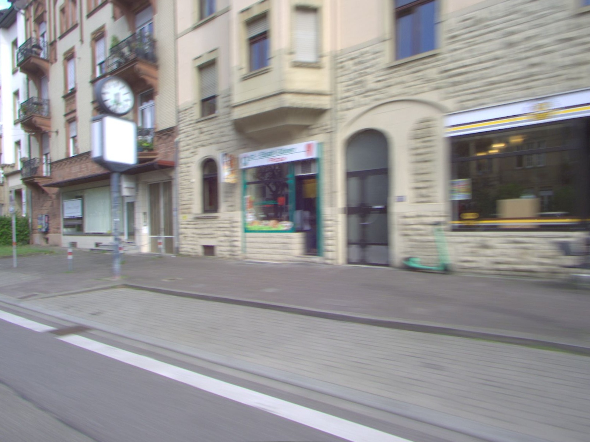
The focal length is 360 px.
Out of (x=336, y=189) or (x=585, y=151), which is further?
(x=336, y=189)

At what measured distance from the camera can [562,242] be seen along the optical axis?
7.35 metres

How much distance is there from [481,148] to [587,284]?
284 inches

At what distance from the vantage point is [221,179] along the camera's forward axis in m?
13.2

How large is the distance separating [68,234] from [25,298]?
15.1 metres

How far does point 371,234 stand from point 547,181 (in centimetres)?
659

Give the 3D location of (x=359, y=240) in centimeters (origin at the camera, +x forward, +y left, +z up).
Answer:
(1015, -180, -52)

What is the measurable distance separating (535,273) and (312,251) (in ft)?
20.9

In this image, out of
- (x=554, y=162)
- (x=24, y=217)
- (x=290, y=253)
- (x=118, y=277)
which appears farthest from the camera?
(x=24, y=217)

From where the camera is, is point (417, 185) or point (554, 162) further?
point (554, 162)

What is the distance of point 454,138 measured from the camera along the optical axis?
8.52 m

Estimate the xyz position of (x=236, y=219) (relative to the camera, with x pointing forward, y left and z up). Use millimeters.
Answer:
(12492, 2029, 55)

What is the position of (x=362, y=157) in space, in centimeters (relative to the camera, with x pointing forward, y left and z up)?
(1016, -186, 171)

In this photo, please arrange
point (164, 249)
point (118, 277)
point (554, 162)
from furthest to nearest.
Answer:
1. point (164, 249)
2. point (554, 162)
3. point (118, 277)

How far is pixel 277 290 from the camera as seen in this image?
7301mm

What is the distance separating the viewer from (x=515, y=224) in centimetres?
783

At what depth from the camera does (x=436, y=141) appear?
345 inches

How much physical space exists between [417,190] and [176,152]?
32.4ft

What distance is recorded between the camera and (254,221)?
39.6 feet

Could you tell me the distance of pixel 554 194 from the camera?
39.1ft

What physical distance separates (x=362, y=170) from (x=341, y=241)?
6.56 feet

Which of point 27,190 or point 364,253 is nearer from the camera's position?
point 364,253

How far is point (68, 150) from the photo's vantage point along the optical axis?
20.9m
